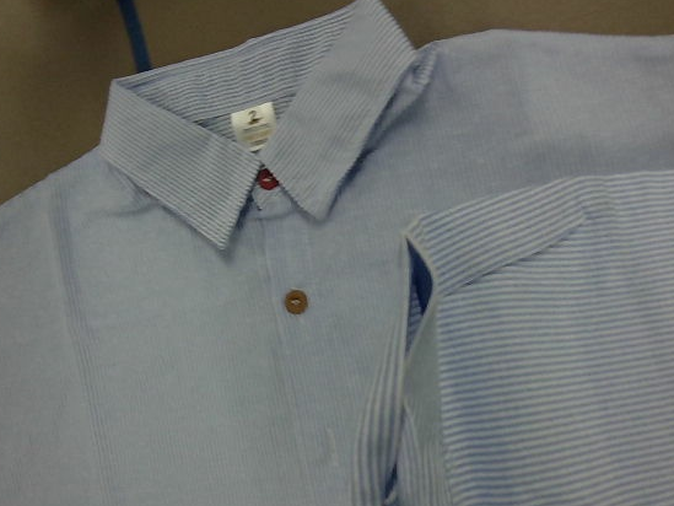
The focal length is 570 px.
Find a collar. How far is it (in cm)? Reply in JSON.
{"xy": [344, 60], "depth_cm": 29.9}
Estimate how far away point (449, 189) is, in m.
0.294
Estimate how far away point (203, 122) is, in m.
0.331
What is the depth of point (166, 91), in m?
0.336
